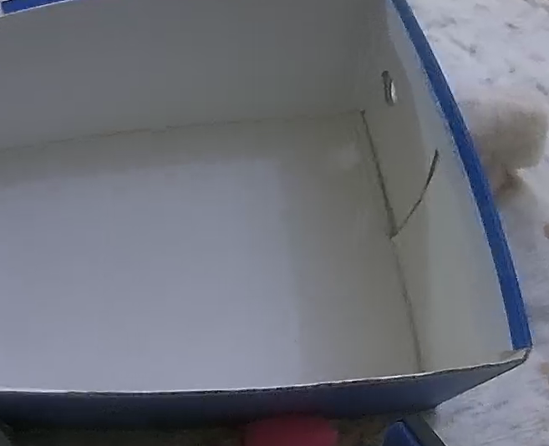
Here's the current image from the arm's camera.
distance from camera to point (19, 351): 28.2 cm
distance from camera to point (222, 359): 28.4 cm
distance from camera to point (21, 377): 27.2 cm
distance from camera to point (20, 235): 32.8 cm
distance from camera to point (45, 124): 35.3 cm
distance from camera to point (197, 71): 33.3 cm
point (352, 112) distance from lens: 38.0 cm
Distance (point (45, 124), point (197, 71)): 12.4 cm
